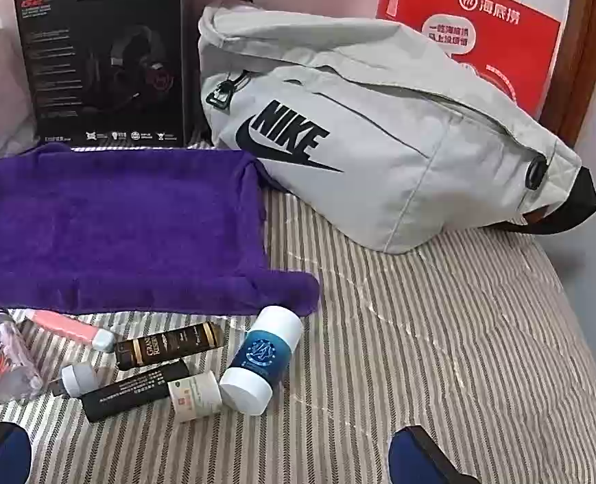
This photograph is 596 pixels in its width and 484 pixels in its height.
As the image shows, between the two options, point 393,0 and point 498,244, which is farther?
point 498,244

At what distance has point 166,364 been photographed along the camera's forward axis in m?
0.290

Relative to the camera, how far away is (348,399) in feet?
0.952

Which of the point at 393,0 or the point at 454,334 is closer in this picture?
the point at 454,334

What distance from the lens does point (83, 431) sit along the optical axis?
23.3cm

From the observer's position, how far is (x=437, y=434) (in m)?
0.277

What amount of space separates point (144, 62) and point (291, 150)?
21.4cm

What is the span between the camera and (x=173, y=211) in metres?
0.417

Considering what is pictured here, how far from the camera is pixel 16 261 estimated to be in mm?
336

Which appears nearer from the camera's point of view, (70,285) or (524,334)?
(70,285)

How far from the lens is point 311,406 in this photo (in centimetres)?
28.2

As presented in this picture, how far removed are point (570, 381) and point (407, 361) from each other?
0.191 meters

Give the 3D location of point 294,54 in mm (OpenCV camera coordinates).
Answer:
(4, -204, 429)

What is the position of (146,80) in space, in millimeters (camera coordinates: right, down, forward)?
(-175, -205, 469)

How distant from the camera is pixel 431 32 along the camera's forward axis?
1.435ft

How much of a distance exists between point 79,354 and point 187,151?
0.258m

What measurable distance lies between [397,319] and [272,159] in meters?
0.208

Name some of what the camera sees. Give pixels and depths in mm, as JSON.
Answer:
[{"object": "black tube", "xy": [137, 389], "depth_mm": 257}, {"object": "blue-and-white bottle", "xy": [260, 358], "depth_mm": 268}]
